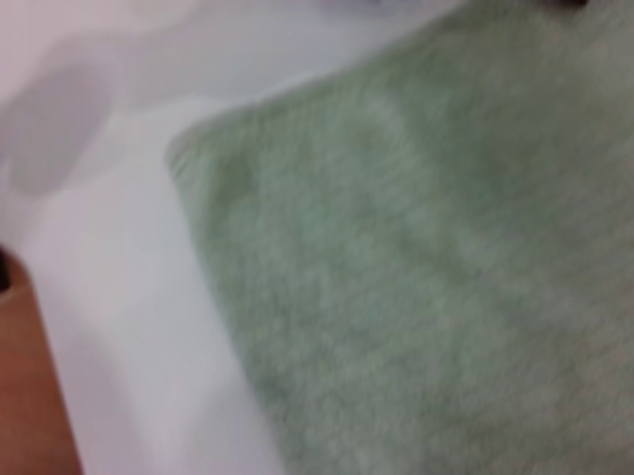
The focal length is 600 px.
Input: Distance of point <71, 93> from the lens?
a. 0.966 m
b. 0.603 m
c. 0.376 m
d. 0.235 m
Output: c. 0.376 m
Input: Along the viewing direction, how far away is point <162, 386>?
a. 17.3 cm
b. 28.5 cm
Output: b. 28.5 cm
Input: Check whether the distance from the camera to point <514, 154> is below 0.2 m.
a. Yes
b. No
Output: b. No
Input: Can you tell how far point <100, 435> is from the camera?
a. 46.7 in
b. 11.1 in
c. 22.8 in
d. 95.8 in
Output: b. 11.1 in
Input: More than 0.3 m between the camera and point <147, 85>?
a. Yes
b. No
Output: a. Yes
